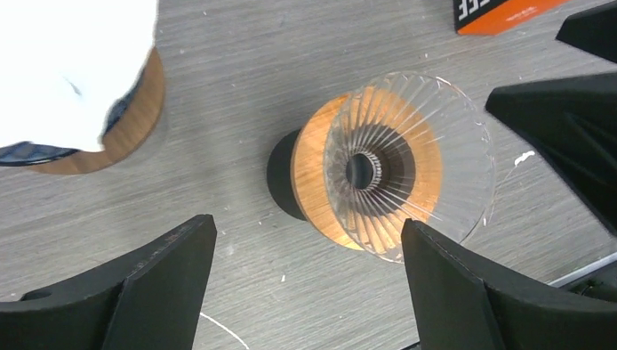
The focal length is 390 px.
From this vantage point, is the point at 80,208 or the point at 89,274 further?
the point at 80,208

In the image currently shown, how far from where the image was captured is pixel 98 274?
88 millimetres

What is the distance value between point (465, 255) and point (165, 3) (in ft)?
1.142

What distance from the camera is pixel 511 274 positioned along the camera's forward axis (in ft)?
0.294

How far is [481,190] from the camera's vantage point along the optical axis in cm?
20.6

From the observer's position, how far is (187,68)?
1.155 feet

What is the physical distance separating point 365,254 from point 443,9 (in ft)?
0.915

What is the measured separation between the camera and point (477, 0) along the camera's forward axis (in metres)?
0.386

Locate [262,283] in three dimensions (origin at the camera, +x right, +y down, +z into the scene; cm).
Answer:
(-4.4, 10.3, 36.4)

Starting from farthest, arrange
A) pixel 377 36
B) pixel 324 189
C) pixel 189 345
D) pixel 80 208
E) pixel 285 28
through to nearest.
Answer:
pixel 377 36
pixel 285 28
pixel 80 208
pixel 324 189
pixel 189 345

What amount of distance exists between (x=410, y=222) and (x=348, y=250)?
0.254 meters

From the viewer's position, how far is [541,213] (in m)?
0.449

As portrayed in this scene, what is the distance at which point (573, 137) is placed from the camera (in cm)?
14.9

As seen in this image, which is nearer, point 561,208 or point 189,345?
point 189,345

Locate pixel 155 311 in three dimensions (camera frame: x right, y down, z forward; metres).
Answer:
(-0.038, 0.034, 0.095)

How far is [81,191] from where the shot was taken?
327 mm

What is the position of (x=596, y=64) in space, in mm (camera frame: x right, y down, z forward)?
(362, -138, 476)

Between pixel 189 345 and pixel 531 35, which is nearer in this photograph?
pixel 189 345

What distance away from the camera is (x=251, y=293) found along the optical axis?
1.186ft

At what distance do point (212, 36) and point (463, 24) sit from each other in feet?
0.859

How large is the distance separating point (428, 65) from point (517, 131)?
267 mm

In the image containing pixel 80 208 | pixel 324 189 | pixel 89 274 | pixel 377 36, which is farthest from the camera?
pixel 377 36

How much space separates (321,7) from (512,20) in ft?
0.637
